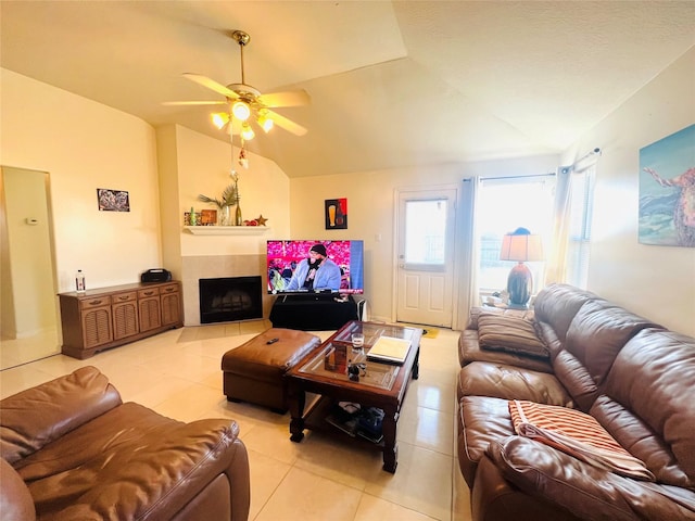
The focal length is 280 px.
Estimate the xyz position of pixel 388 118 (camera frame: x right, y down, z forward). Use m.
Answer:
(0.47, -1.63, 3.25)

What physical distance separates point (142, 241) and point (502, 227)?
15.6ft

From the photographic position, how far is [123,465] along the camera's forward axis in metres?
0.88

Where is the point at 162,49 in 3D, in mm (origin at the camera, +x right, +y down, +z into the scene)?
(-1586, -1809, 2424)

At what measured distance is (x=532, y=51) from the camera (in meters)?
1.82

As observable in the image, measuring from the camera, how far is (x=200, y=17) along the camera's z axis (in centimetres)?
204

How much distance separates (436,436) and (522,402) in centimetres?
67

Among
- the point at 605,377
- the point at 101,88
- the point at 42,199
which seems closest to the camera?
the point at 605,377

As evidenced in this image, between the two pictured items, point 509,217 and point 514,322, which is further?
point 509,217

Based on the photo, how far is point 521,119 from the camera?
2834 mm

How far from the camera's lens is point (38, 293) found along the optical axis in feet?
12.3

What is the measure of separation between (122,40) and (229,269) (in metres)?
2.68

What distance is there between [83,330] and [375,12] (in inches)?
155

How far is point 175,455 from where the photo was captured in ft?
2.90

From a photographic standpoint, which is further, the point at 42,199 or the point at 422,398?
the point at 42,199

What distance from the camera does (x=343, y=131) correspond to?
11.8 feet

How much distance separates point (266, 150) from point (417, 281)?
9.85 feet

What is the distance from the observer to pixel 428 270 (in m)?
4.07

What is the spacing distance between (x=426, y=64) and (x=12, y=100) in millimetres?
3813

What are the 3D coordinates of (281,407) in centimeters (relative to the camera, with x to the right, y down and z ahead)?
(-48, 108, 207)

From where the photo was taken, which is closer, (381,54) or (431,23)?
(431,23)

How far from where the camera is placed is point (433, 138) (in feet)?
11.2

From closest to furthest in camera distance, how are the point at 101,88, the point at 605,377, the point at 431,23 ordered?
1. the point at 605,377
2. the point at 431,23
3. the point at 101,88
